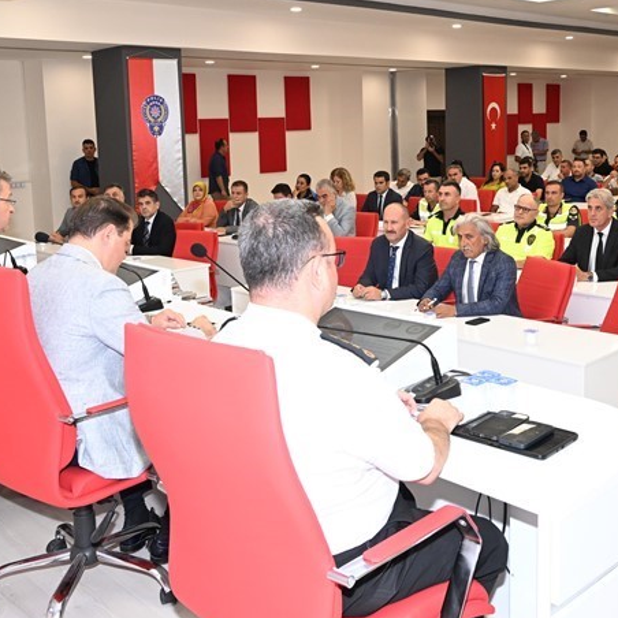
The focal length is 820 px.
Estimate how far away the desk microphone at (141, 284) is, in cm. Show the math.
Edges: (125, 262), (157, 310)
Physical size across the view ≈ 26.6 cm
Size in pixels = sqrt((157 - 125)^2 + (310 - 262)^2) = 58 px
Distance from the camera = focal length * physical size / size in pixels = 820 * 26.6 / 58 = 376.1 cm
